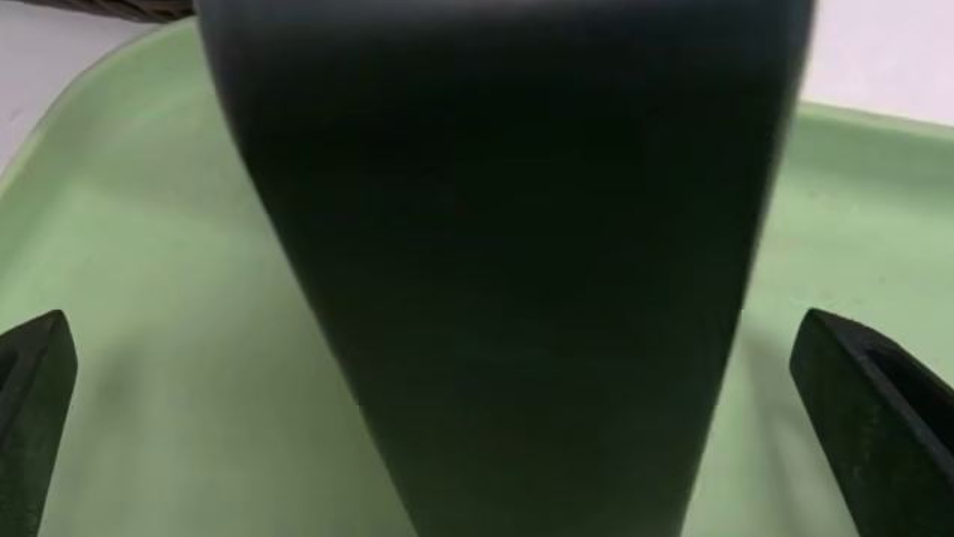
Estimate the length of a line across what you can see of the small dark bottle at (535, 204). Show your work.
Actual span ≈ 3.3 cm
Opposite edges: (263, 204), (766, 204)
Span in the image = 766 - 263 = 503 px
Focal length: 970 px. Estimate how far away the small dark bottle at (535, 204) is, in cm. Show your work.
Distance from the camera = focal length · actual span / span in the image = 970 · 3.3 / 503 = 6.4 cm
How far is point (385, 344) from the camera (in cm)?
7.9
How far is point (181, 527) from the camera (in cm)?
15.2
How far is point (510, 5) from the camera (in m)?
0.05
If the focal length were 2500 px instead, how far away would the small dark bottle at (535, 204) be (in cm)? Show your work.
Distance from the camera = focal length · actual span / span in the image = 2500 · 3.3 / 503 = 16.4 cm
